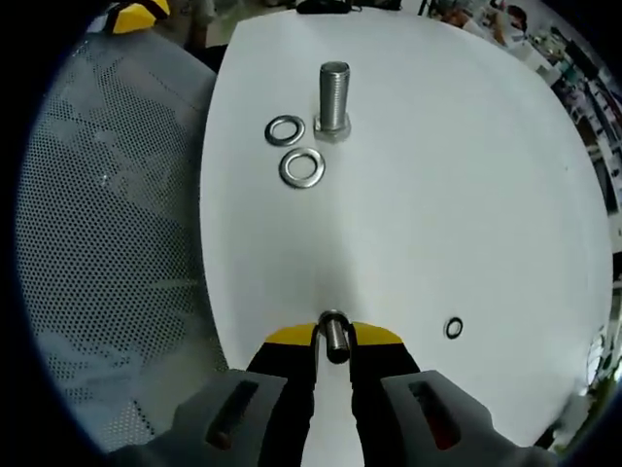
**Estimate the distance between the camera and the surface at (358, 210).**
0.152m

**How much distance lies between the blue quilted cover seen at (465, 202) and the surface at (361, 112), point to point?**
This photo doesn't show any blue quilted cover.

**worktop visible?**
yes

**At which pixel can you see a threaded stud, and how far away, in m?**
(333, 97), 0.118m

